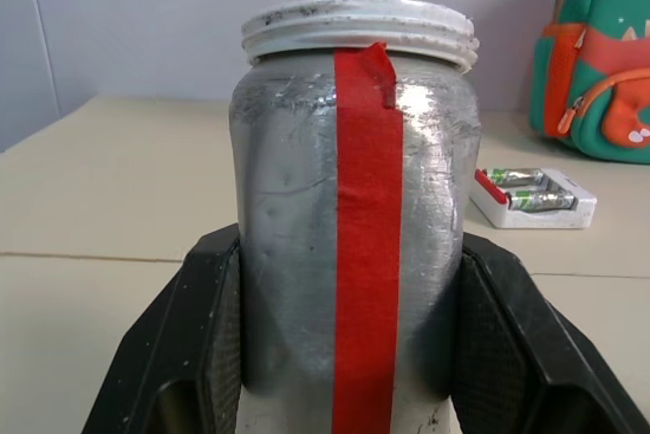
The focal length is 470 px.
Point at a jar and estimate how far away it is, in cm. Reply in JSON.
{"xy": [352, 186], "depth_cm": 6.9}
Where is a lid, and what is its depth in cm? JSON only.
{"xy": [356, 20], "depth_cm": 7.1}
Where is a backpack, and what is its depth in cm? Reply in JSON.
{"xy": [608, 97], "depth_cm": 44.7}
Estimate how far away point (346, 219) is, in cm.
7.0
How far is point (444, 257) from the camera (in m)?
0.074
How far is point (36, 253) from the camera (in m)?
0.287
